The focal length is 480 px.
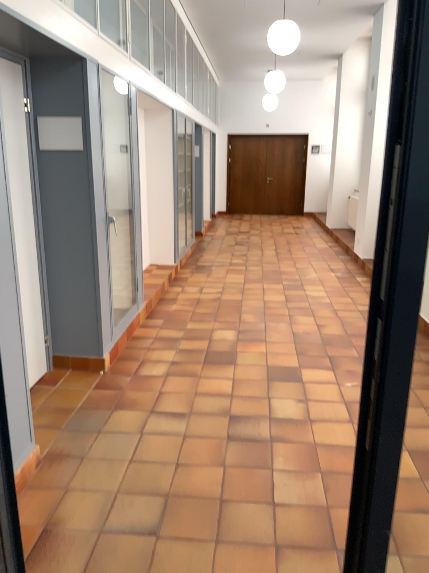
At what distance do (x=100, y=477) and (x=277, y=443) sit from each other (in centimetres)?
98

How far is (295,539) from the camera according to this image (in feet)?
6.61

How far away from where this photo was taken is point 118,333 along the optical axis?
427cm

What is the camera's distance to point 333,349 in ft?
13.3

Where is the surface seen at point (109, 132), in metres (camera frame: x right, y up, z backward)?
(-0.87, 1.24, -3.99)

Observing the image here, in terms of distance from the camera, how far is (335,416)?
299cm

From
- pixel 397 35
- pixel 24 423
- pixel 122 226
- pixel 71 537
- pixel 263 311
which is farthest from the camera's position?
pixel 263 311

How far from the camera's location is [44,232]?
3.40 meters

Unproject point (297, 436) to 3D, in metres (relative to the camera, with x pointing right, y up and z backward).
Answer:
(0.48, -0.90, -2.77)

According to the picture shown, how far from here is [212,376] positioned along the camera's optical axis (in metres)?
3.52

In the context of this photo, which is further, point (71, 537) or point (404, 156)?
point (71, 537)

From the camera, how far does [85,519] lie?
211 cm

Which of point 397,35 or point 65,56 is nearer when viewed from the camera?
point 397,35

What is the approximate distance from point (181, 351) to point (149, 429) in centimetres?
119

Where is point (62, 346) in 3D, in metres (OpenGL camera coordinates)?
(-1.13, -0.50, -3.58)

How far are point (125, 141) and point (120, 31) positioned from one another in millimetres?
986

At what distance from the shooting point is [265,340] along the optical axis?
4.23 metres

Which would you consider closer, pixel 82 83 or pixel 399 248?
pixel 399 248

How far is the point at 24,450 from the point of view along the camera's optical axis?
1662mm

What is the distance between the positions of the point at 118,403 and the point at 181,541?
125cm

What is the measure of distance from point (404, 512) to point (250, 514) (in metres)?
0.71

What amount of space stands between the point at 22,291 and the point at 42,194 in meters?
0.96

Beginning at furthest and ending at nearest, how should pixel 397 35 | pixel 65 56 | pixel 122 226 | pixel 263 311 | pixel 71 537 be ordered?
1. pixel 263 311
2. pixel 122 226
3. pixel 65 56
4. pixel 71 537
5. pixel 397 35
